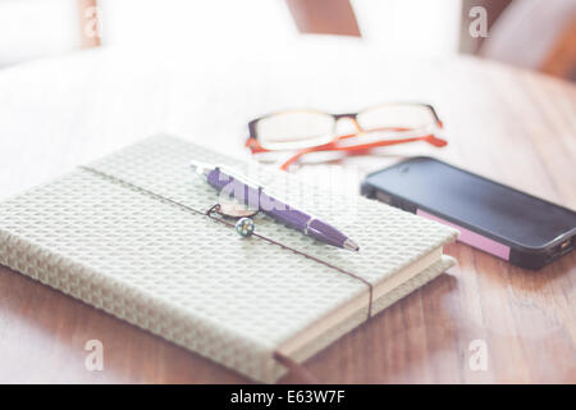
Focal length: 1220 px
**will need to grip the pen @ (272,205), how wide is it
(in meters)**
0.011 meters.

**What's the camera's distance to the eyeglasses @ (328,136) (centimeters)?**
86.5 centimeters.

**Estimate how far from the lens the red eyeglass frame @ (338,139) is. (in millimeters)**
863 millimeters.

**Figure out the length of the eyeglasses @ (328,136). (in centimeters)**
14.1 centimeters.

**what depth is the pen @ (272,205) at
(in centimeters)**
69.9 centimeters.

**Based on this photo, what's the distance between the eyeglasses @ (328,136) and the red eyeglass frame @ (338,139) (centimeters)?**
0.8 centimeters.

